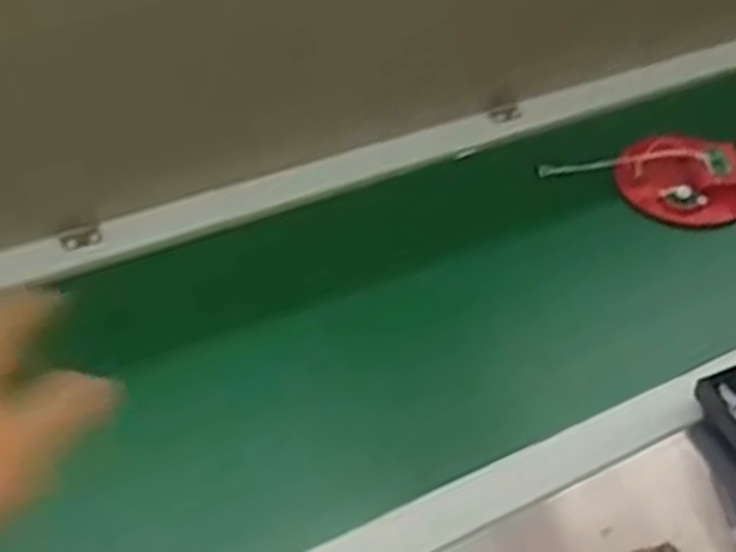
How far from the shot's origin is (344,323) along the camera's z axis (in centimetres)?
103.1

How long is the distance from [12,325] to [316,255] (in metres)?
0.525

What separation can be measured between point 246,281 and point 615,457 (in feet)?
1.511

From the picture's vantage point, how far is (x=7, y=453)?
18.02 inches

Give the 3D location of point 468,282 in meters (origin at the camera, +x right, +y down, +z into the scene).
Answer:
(0.095, 0.007, 0.971)

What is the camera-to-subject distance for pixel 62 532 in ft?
3.428

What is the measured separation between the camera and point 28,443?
0.467 m

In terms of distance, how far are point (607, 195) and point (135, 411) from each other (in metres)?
0.510

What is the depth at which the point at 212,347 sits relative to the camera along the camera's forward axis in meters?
1.056

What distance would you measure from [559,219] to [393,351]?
0.745 feet

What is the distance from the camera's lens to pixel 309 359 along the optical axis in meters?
1.052

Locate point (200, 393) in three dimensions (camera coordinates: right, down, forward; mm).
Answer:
(-161, 119, 1068)

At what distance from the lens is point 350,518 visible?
107.5cm

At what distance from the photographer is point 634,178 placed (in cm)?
86.1

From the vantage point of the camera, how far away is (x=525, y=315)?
3.135ft

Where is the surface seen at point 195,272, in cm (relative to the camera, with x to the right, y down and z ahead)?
(-15.8, -0.1, 103.2)
